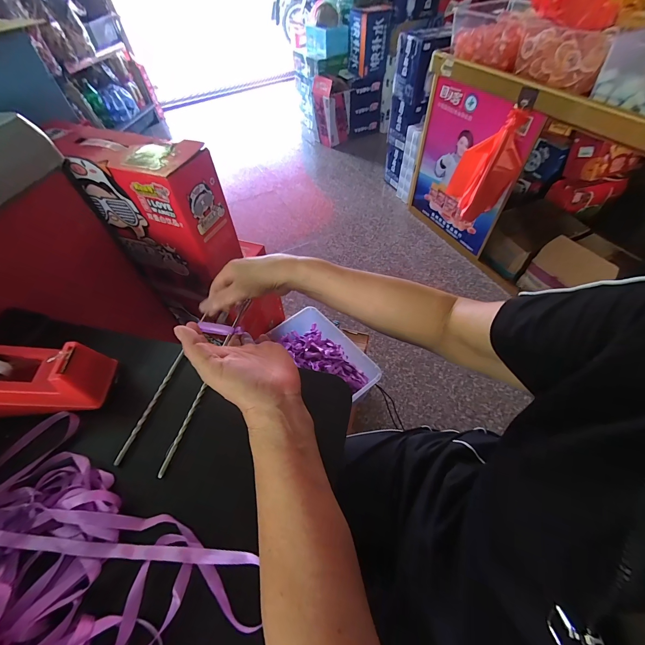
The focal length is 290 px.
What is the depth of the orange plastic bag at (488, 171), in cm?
118.3
